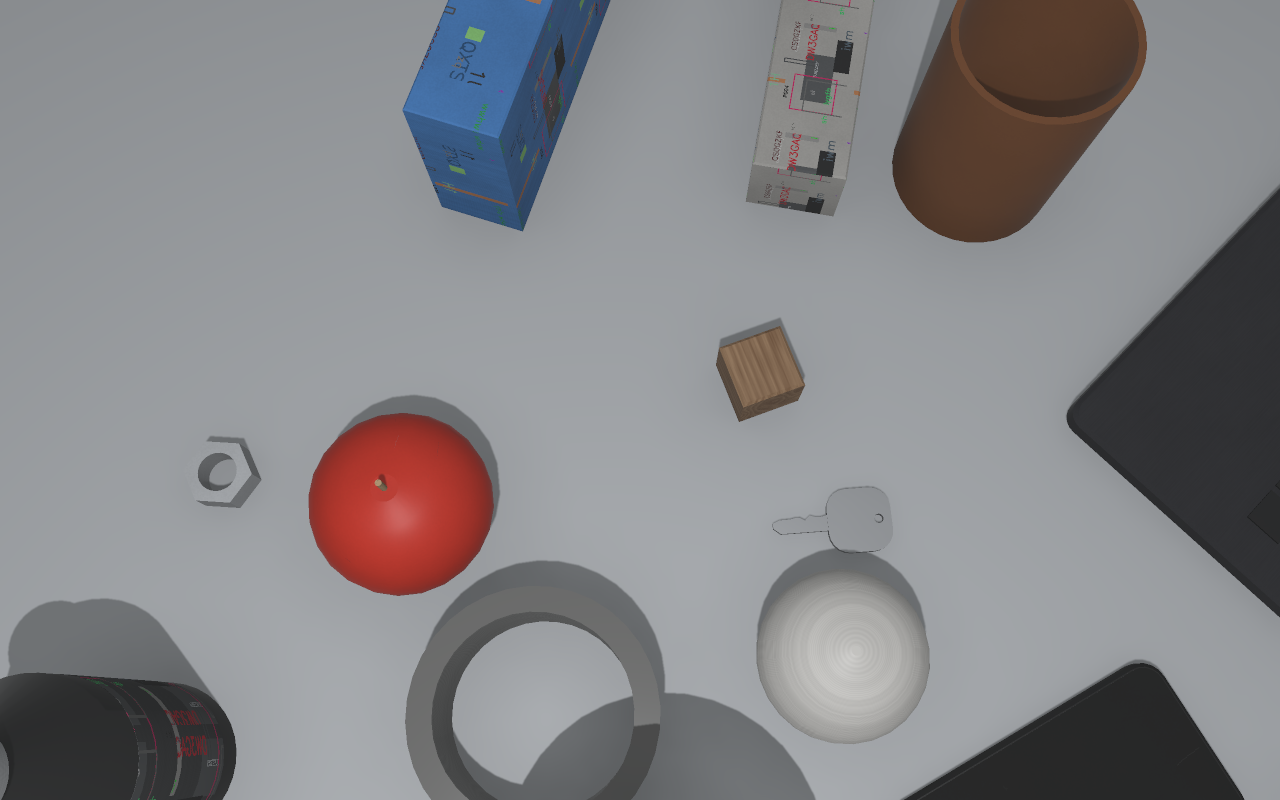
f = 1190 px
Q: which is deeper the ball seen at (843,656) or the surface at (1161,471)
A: The surface at (1161,471).
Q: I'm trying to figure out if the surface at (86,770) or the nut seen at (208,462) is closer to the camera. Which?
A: The surface at (86,770).
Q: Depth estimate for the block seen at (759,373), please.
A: 0.499 meters.
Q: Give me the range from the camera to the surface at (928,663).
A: 0.450 meters.
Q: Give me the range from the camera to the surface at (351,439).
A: 0.462 meters.
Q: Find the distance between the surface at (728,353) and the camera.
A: 0.502 meters.
